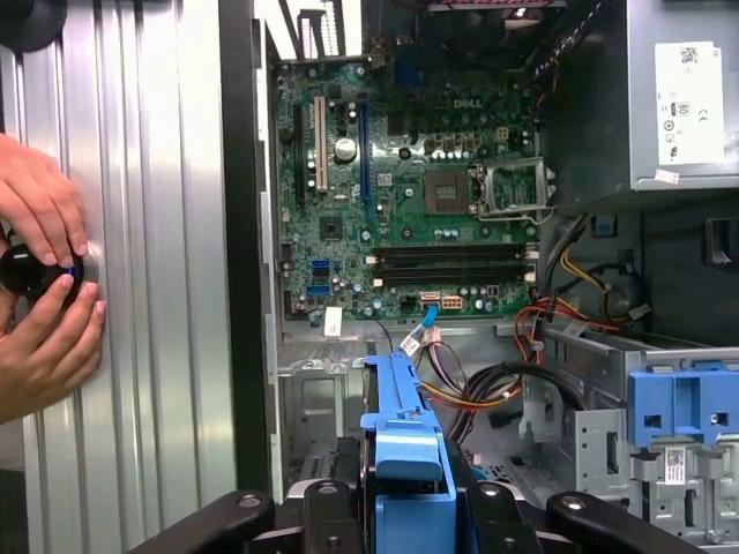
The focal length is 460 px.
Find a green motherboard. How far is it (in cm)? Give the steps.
Position in the image: (388, 166)
Edges: (407, 86), (410, 316)
Size in pixels = sqrt((410 - 407)^2 + (316 - 86)^2) = 230 px
True size: about 21.7 cm
Distance from the camera = focal length * true size / size in pixels = 460 * 21.7 / 230 = 43.4 cm
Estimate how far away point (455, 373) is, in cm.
44.7
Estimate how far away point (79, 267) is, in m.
0.427
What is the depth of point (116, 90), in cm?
44.6
